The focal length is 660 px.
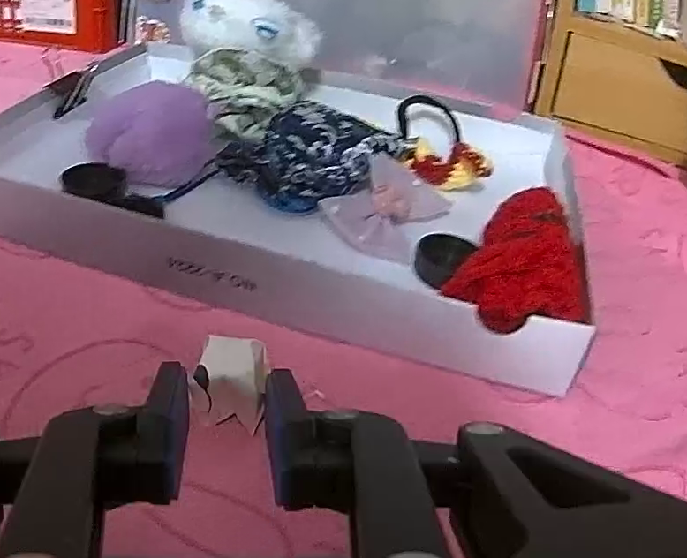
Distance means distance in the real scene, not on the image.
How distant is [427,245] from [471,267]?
0.05m

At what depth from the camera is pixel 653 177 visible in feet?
1.48

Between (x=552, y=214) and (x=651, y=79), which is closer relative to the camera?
(x=552, y=214)

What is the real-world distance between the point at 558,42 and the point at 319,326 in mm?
357

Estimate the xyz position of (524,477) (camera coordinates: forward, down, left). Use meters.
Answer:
(0.088, 0.028, -0.026)

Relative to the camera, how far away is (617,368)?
27.2 centimetres

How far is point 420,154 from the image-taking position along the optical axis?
38.2 cm

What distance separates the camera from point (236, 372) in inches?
5.93

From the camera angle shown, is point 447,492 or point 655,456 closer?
point 447,492

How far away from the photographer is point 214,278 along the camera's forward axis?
0.26 m

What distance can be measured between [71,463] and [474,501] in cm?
5.3

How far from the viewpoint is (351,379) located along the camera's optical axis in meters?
0.24

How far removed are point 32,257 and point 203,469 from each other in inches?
5.41

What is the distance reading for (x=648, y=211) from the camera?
0.40 m

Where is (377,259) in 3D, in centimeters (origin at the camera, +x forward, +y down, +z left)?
(30.8, -0.9, -1.6)

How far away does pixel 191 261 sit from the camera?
0.25m

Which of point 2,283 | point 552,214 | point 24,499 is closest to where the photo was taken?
point 24,499

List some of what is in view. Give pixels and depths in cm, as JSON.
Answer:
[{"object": "purple pompom", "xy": [149, 130], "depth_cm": 33.2}, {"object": "small white hair clip", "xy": [233, 373], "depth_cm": 15.1}, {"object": "white plush", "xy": [251, 24], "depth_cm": 36.0}, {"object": "dark blue scrunchie", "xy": [313, 161], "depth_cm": 33.5}]
